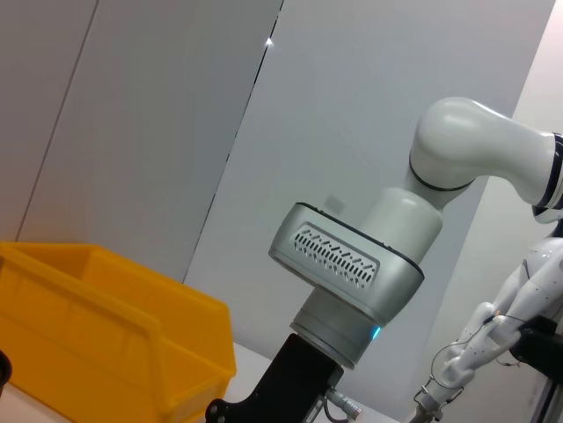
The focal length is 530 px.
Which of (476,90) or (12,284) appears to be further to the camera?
(476,90)

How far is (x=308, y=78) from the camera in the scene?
873 millimetres

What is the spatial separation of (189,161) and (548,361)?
155.5 centimetres

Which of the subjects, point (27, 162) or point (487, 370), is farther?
point (487, 370)

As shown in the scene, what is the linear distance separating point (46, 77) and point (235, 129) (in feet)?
1.412

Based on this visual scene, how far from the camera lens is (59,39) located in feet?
1.591

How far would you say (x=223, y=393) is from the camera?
1.800ft

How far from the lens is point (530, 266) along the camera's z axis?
182.0 centimetres

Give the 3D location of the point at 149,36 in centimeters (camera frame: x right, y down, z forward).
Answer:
(-14.0, -19.9, 60.4)

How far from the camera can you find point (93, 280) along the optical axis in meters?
0.605

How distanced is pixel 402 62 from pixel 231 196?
0.345m

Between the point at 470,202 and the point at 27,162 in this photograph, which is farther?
the point at 470,202

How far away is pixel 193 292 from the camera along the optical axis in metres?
0.571

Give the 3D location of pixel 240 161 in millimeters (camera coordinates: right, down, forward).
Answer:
(-59, -88, 899)

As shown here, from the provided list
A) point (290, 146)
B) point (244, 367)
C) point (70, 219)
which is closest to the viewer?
point (70, 219)

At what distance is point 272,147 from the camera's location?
2.906ft

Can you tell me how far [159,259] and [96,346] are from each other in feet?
1.139

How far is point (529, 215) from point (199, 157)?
6.056 ft

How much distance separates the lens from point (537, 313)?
177.6 centimetres

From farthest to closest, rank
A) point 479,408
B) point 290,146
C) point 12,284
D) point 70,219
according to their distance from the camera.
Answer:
1. point 479,408
2. point 290,146
3. point 70,219
4. point 12,284

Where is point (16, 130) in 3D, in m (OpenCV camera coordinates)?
(-0.227, -0.073, 0.474)

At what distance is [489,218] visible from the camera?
2.277m

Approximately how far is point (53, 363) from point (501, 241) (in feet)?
6.958
